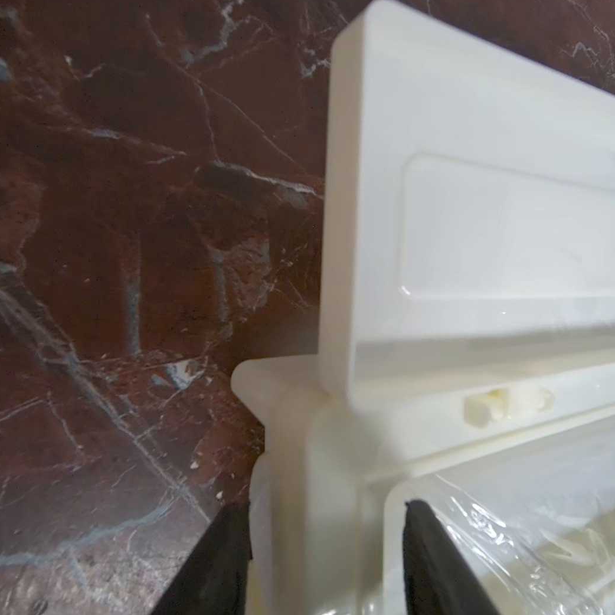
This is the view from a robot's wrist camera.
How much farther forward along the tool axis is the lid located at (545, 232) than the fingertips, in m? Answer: 0.04 meters.
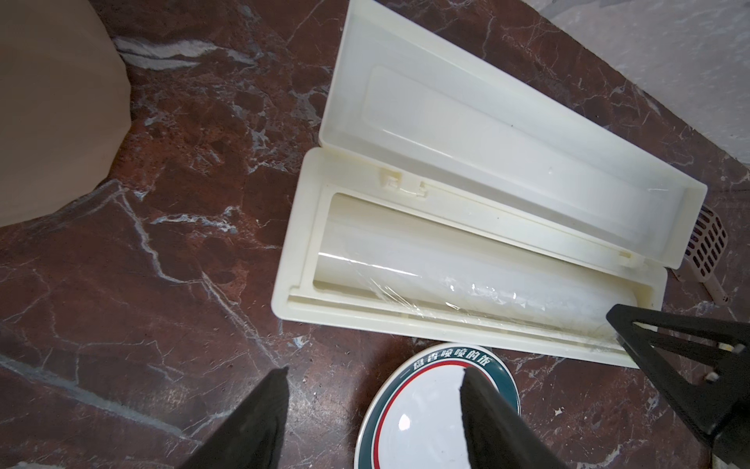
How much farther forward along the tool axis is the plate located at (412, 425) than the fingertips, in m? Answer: 0.09 meters.
